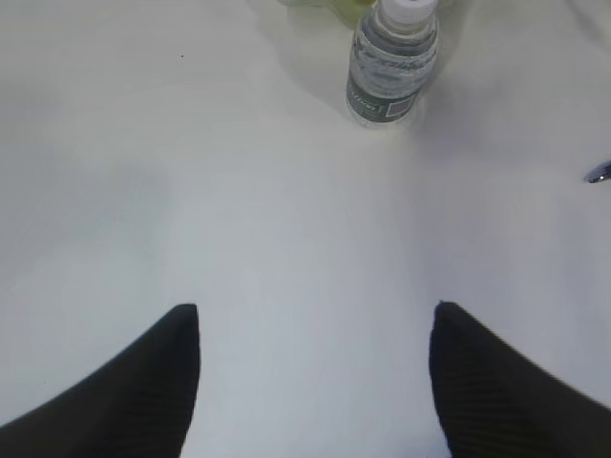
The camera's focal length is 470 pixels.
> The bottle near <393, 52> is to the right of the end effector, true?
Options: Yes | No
Yes
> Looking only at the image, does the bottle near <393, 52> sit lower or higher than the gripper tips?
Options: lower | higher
higher
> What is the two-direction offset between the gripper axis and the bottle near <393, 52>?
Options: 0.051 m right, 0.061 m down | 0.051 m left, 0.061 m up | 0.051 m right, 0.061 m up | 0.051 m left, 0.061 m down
0.051 m right, 0.061 m up
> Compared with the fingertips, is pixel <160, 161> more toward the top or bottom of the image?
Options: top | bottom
top
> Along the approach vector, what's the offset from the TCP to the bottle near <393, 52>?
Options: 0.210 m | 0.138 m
0.210 m
